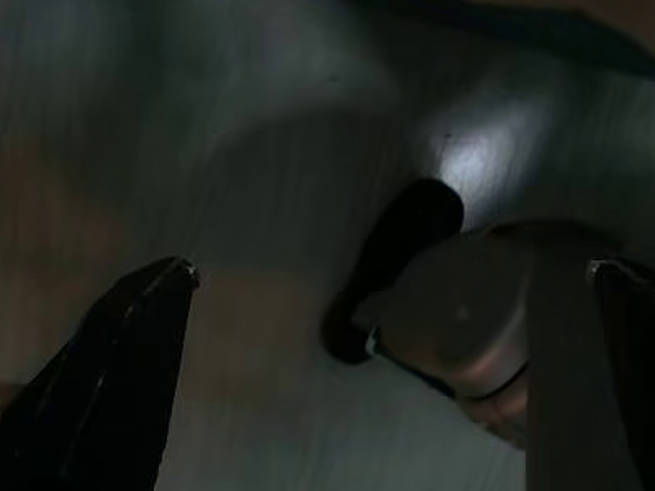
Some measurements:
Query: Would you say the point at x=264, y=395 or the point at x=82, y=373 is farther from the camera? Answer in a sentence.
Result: Looking at the point at x=264, y=395 and the point at x=82, y=373, the one further back is the point at x=264, y=395.
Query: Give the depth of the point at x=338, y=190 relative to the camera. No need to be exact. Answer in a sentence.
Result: The depth at the point at x=338, y=190 is 60 centimeters.
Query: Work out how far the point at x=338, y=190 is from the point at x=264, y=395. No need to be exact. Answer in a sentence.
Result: The actual distance between the point at x=338, y=190 and the point at x=264, y=395 is close to 21 centimeters.
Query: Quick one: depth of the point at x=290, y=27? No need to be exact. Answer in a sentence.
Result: The point at x=290, y=27 lies at roughly 57 centimeters from the camera.
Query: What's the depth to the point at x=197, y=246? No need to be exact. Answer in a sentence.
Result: The point at x=197, y=246 has a depth from the camera of 61 centimeters.
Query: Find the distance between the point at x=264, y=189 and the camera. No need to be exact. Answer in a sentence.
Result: The image puts the point at x=264, y=189 at a depth of 60 centimeters.
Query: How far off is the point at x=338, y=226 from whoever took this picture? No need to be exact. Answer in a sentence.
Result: The point at x=338, y=226 appears at a camera distance of 60 centimeters.
